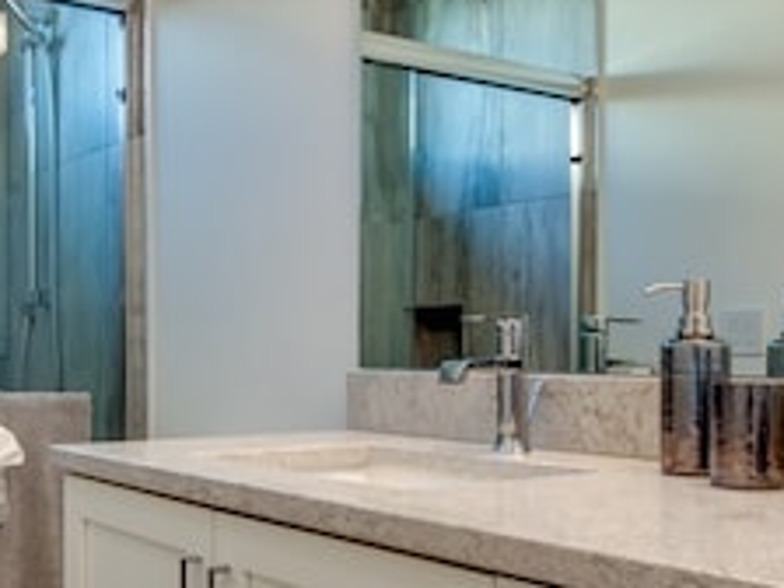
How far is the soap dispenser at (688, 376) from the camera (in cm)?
123.7
